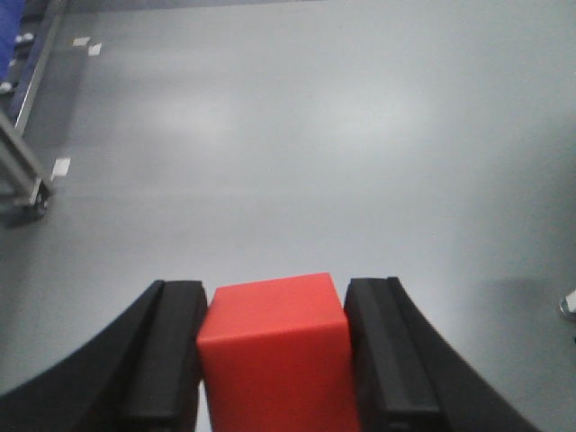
I'd like to know the distance between the spot at [173, 256] and the spot at [418, 34]. Answer in feet.
=> roughly 4.2 feet
I'd like to know the distance between the spot at [544, 24] and the spot at [326, 337]. Answer in feet.
=> roughly 6.9 feet
I'd like to know the distance between the spot at [286, 256] and the spot at [266, 254]. Answer in feet.
=> roughly 0.2 feet
